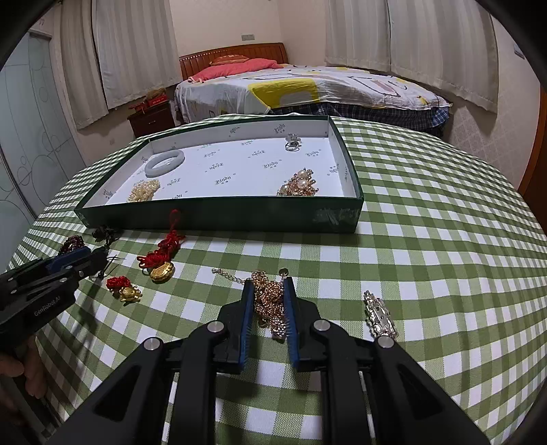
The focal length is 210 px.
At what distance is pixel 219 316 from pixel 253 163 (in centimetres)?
20.7

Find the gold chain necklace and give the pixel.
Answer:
[268, 296]

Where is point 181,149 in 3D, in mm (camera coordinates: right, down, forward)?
(-154, -154, 332)

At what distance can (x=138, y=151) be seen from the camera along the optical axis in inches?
12.11

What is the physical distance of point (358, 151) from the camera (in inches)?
10.19

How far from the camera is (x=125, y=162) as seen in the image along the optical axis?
28.2 cm

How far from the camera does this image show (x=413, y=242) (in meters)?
0.143

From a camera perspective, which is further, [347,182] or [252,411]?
[347,182]

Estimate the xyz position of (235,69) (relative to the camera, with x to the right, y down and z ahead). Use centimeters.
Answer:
(-31.0, -162.4, 157.3)

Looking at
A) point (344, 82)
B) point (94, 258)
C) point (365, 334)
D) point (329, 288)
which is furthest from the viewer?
point (344, 82)

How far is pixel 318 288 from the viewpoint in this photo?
0.425 ft

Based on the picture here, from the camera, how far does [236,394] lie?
8.8 cm

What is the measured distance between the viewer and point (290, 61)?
6.760 feet

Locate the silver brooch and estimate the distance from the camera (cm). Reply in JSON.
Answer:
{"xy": [379, 315], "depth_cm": 10.8}

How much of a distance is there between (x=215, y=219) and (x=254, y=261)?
0.047 m

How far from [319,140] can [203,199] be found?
0.218 metres

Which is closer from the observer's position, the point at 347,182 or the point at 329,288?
the point at 329,288

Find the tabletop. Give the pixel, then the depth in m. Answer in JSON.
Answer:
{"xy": [427, 240], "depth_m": 0.142}

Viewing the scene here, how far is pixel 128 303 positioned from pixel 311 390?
0.144m

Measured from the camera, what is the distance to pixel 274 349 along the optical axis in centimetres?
10.6
